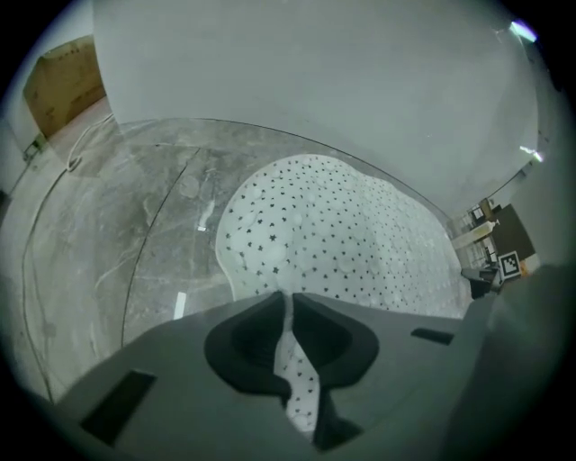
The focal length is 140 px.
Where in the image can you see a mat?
(296, 379)

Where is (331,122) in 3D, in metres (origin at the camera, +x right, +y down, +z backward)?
(0.102, -0.232, -0.249)

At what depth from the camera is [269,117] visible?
247 millimetres

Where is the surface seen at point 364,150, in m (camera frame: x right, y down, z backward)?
(0.195, -0.191, -0.284)

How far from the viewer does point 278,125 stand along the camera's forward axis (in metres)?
0.26

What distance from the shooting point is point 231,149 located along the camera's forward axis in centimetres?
20.3

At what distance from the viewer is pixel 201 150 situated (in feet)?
0.61

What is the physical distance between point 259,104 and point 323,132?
0.502ft

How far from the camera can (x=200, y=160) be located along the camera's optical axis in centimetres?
17.7

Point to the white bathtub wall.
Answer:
(315, 81)

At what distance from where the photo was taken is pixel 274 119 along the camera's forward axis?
250mm

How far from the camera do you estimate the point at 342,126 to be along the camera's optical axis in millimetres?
251

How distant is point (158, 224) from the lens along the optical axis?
12.4 centimetres
